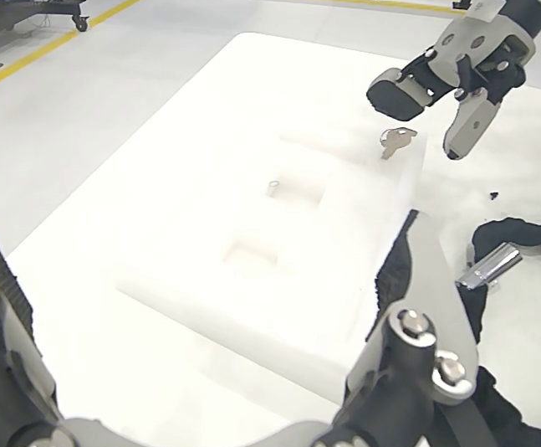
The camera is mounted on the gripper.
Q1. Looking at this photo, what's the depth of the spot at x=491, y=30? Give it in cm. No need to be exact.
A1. 33

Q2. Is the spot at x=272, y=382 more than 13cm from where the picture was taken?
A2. Yes.

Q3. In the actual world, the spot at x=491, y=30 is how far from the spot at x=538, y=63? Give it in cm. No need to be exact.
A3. 239

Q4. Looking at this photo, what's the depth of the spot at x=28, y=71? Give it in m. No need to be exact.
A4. 1.87

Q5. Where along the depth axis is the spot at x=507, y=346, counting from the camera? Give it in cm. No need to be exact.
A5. 34

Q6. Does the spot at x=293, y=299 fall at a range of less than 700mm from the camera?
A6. Yes.

